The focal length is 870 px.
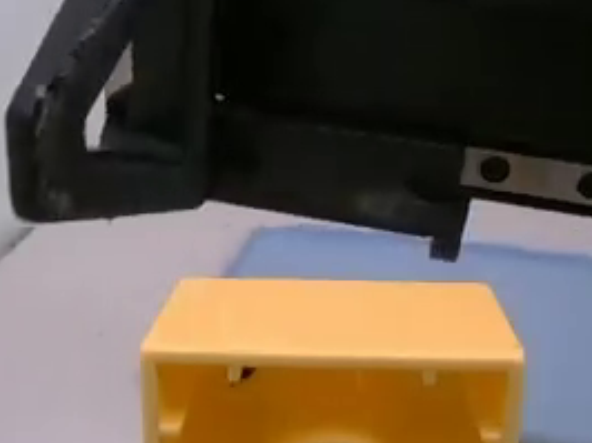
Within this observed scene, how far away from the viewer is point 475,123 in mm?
174

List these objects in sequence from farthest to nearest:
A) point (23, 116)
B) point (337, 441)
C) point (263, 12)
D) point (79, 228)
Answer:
point (79, 228) > point (263, 12) > point (23, 116) > point (337, 441)

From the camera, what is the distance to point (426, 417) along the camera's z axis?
0.264 ft

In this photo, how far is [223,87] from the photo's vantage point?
182 millimetres

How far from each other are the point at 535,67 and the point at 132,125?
0.255ft

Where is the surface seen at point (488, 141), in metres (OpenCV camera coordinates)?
(0.039, -0.016, 0.174)

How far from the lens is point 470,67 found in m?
0.17

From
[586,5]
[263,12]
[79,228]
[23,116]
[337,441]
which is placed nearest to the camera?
[337,441]

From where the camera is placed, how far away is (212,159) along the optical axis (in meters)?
0.18

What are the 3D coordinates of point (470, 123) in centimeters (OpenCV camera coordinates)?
(3.5, -1.9, 17.4)

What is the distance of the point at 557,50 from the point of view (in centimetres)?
16.5

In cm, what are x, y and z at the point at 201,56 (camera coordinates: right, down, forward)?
(-1.7, -3.0, 16.2)

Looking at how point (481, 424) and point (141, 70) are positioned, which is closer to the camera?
point (481, 424)

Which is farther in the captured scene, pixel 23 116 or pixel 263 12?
pixel 263 12

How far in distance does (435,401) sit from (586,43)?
10.6 centimetres

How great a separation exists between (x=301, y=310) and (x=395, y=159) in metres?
0.09

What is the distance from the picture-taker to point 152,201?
0.488 feet

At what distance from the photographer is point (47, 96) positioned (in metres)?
0.11

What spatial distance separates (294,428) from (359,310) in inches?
0.57

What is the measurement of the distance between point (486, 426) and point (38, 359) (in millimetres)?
595

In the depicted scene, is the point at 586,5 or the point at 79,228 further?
the point at 79,228

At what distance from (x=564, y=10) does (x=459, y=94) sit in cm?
2.7

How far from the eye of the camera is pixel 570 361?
0.60 m
